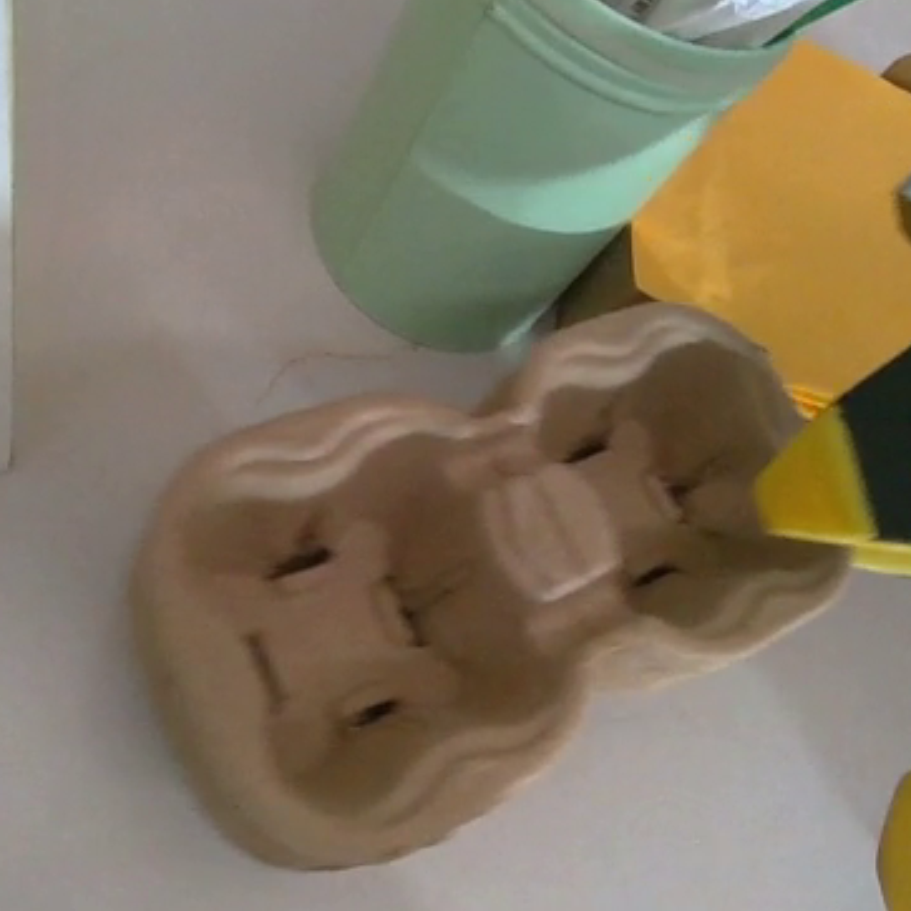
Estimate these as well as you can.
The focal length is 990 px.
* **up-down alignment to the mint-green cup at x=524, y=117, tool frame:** 3.9 centimeters up
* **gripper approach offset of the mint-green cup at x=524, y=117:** 22.0 centimeters
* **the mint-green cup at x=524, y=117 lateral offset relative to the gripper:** 3.9 centimeters right
